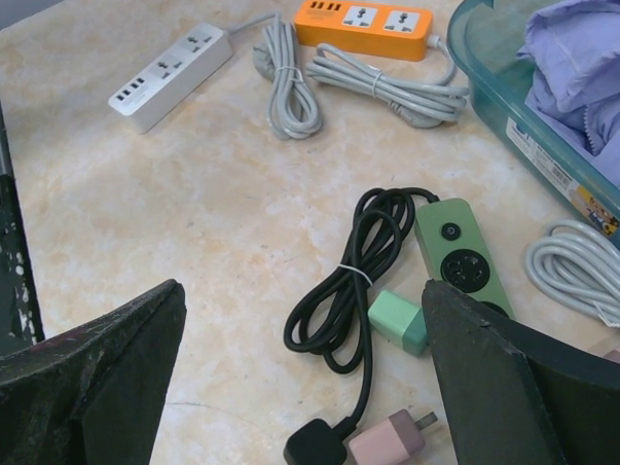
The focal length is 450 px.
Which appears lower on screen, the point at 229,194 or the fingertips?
The fingertips.

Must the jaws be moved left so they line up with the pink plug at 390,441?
Nope.

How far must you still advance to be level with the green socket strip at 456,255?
13.0 centimetres.

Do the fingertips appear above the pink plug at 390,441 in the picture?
Yep.

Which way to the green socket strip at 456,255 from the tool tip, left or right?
Right.

